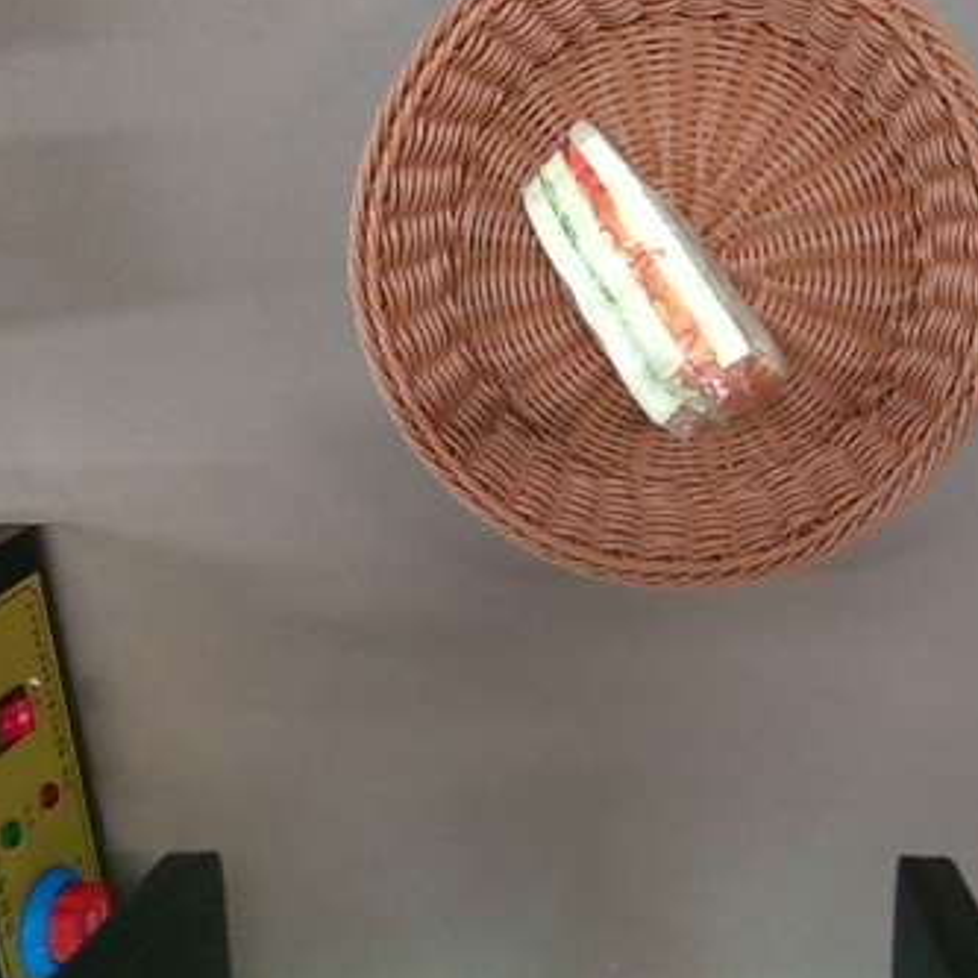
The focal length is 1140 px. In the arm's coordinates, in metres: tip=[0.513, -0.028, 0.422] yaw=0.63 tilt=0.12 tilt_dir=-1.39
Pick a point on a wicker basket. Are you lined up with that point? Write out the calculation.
Wicker basket: pixel (794, 98)
Spot straight below the gripper: (669, 381)
Gap right in the picture ≈ 0.057 m
Gap up in the picture ≈ 0.131 m
Picture right, in the arm's axes = (cos(yaw), sin(yaw)) = (cos(0.63), sin(0.63)) = (0.808, 0.589)
Picture up, in the arm's axes = (-sin(yaw), cos(yaw)) = (-0.589, 0.808)
Move = gap right × picture right + gap up × picture up = 0.057 × (0.808, 0.589) + 0.131 × (-0.589, 0.808) = (-0.031, 0.139) m
New position = tip + move = (0.513, -0.028) + (-0.031, 0.139) = (0.482, 0.111) m
Distance to move = √((-0.031)² + 0.139²) = 0.142 m
Lined up (within 0.02 m)? 0.142 ≥ 0.02, so no
